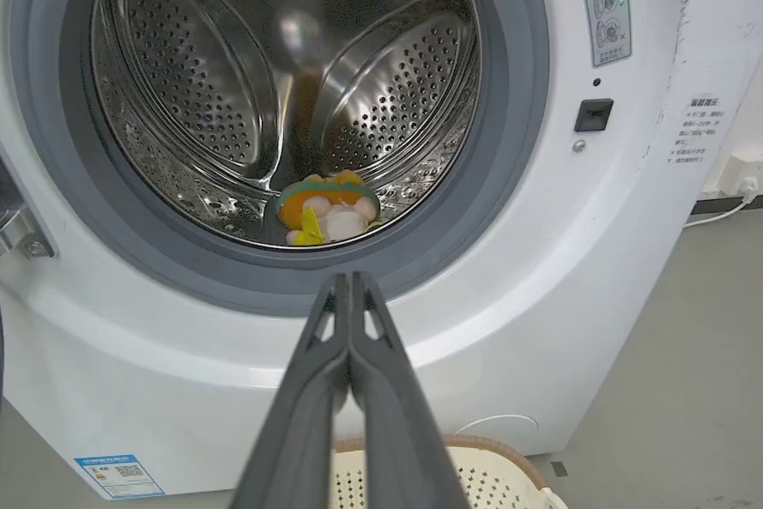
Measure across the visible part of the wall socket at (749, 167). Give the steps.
Actual size ≈ 10.5 cm
Edges: (735, 196), (758, 152)
Size in pixels = √((758 − 735)² + (196 − 152)²) = 50 px
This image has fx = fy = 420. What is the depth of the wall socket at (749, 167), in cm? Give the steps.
Distance = focal length × actual size ÷ size in pixels = 420 × 10.5 ÷ 50 = 88.2 cm
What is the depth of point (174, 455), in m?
0.48
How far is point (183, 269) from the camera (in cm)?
34.2
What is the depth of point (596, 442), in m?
0.59
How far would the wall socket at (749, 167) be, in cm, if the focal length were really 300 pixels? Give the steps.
Distance = focal length × actual size ÷ size in pixels = 300 × 10.5 ÷ 50 = 63.0 cm
